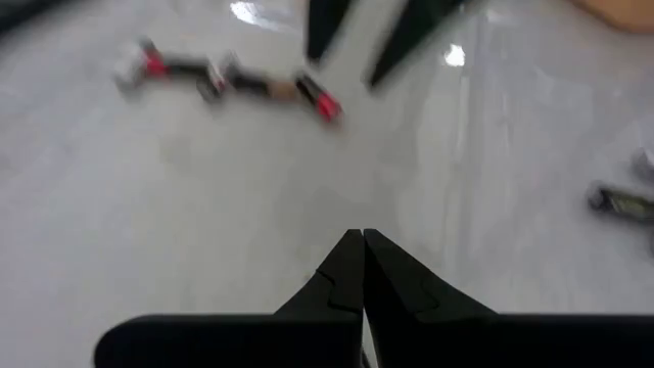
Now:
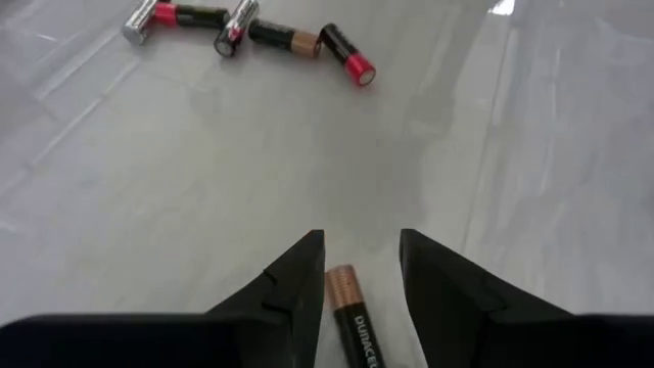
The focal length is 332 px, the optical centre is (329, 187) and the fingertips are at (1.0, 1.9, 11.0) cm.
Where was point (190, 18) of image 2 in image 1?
[177, 69]
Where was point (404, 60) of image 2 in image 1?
[369, 105]
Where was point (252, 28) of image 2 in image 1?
[235, 78]
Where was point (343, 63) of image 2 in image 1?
[316, 108]
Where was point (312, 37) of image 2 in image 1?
[288, 86]
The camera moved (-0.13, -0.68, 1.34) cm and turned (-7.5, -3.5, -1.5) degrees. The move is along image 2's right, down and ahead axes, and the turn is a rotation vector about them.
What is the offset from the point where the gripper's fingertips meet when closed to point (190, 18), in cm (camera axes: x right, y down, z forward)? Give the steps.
In image 1: (177, 69)
Lens distortion: small
With the camera's turn undone = (177, 69) rotated by (7.5, 3.5, 1.5) degrees = (197, 17)
Parallax in x = 197 - 190 = 7 px, too small to triangulate
Estimated depth ≈ 22.4 cm
Right of the camera ≈ -9.5 cm
Down from the camera ≈ -11.5 cm
From the fingertips = (right, down, depth) - fingertips = (-9.5, -11.5, 22.4) - (1.0, 1.9, 11.0) = (-10.5, -13.4, 11.4) cm
Between the fingers? no
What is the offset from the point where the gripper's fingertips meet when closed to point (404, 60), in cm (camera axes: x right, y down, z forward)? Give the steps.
In image 1: (369, 105)
Lens distortion: small
With the camera's turn undone = (369, 105) rotated by (7.5, 3.5, 1.5) degrees = (395, 57)
Parallax in x = 395 - 404 = -9 px, too small to triangulate
Estimated depth ≈ 21.9 cm
Right of the camera = (x - centre x) * depth / focal length = (404 - 329) * 21.9 / 332 = 4.9 cm
Down from the camera = (y - centre y) * depth / focal length = (60 - 187) * 21.9 / 332 = -8.4 cm
From the fingertips = (right, down, depth) - fingertips = (4.9, -8.4, 21.9) - (1.0, 1.9, 11.0) = (3.9, -10.3, 10.9) cm
Between the fingers? no
